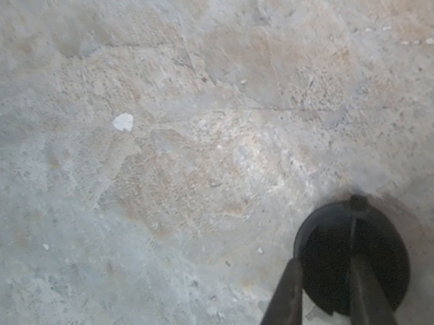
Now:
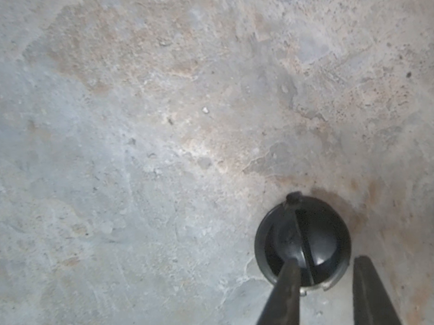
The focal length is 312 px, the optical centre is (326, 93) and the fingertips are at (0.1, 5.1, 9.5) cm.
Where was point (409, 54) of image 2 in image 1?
out of view
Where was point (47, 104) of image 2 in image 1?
[120, 248]
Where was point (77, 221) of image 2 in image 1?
out of view
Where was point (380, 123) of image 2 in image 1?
out of view
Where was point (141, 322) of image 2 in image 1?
out of view
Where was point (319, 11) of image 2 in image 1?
[370, 135]
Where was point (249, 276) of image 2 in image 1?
out of view
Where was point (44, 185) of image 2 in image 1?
[124, 324]
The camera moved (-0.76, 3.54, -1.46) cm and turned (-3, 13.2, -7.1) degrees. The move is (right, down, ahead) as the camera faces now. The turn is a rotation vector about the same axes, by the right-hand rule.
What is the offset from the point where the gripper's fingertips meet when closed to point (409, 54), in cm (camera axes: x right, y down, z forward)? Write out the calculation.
In image 1: out of view, so can't triangulate
Depth by eye ≈ 11.4 cm
Right of the camera = (x − centre x) × depth / focal length = (409 − 326) × 11.4 / 312 = 3.0 cm
Down from the camera = (y − centre y) × depth / focal length = (54 − 93) × 11.4 / 312 = -1.4 cm
Offset = (right, down, depth) − fingertips = (3.0, -1.4, 11.4) − (0.1, 5.1, 9.5) = (2.9, -6.5, 1.9) cm
If I closed now, would that point be between the fingertips? no
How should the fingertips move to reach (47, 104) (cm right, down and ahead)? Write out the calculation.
In image 1: (120, 248)
Lens distortion: small
Corrected for the turn = (120, 248) rotated by (3, -13.2, 7.1) degrees = (-19, 223)
Parallax in y = 223 − 104 = 119 px
Pixels from centre = 223 − 93 = 130 px
Depth = (focal length × move down − pixels from centre × move ahead) / parallax = (312 × 3.54 − 130 × (-1.46)) / 119 = (1104.48 − (-189.8)) / 119 = 1294.28 / 119 = 10.9 cm
Right of the camera = (x − centre x) × depth / focal length = (47 − 326) × 10.9 / 312 = -9.7 cm
Down from the camera = (y − centre y) × depth / focal length = (104 − 93) × 10.9 / 312 = 0.4 cm
Offset = (right, down, depth) − fingertips = (-9.7, 0.4, 10.9) − (0.1, 5.1, 9.5) = (-9.8, -4.7, 1.4) cm
If I closed now, would that point be between the fingertips? no
